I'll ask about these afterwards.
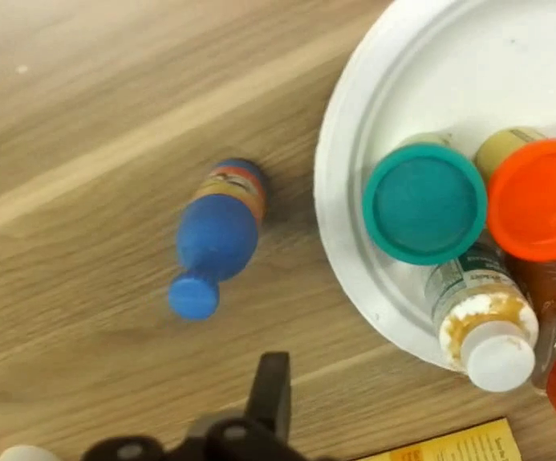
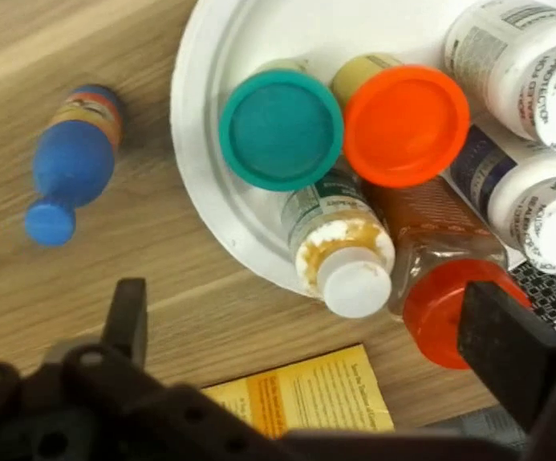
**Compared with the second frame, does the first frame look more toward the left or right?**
left

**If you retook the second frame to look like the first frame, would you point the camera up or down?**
up

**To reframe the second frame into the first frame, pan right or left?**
left

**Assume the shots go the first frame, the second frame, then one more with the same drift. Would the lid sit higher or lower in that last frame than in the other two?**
higher

